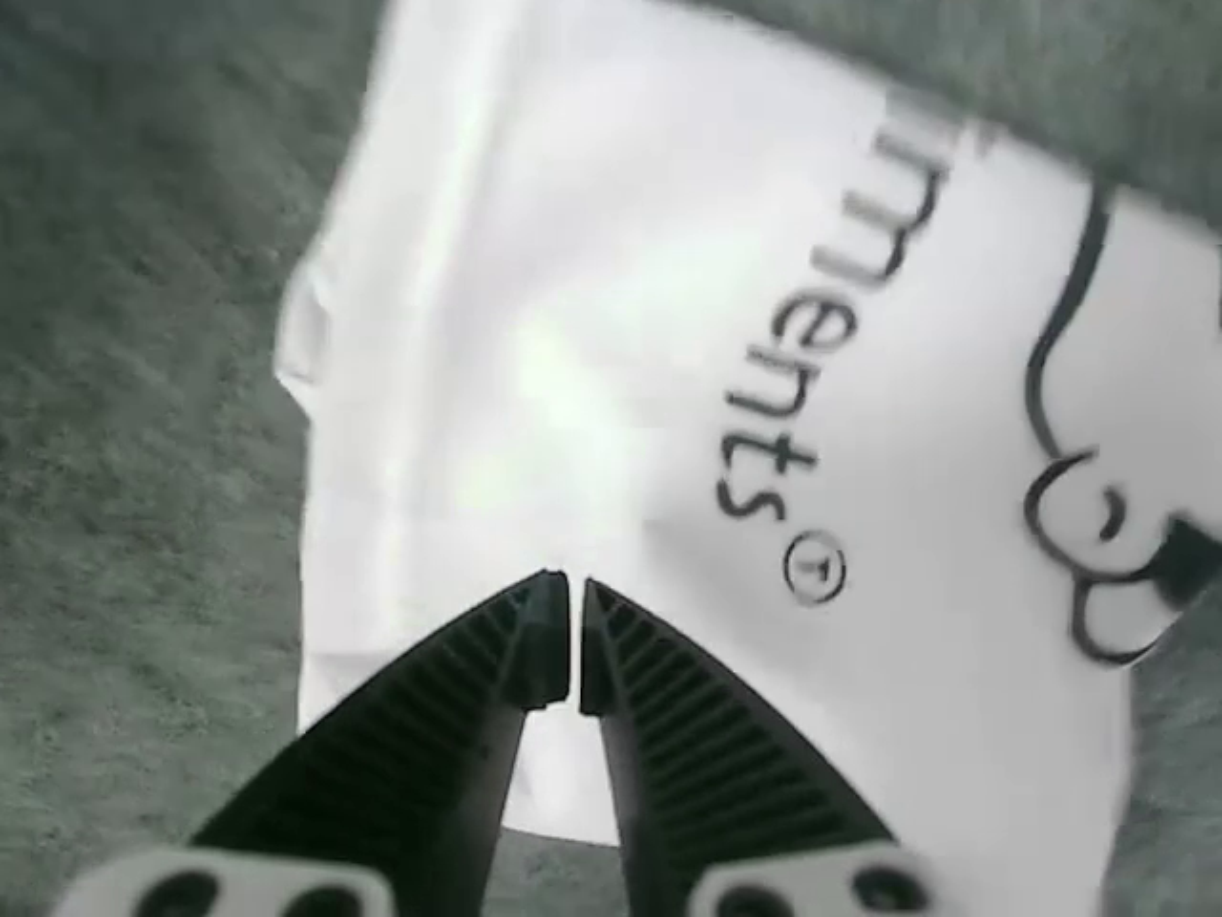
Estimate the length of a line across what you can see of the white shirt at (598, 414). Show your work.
Physical size ≈ 18.6 cm
Edge pixels: (286, 303), (1174, 619)
Apparent size = √((1174 − 286)² + (619 − 303)²) = 943 px
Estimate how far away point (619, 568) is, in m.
0.164
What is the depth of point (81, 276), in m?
0.154
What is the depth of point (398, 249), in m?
0.151
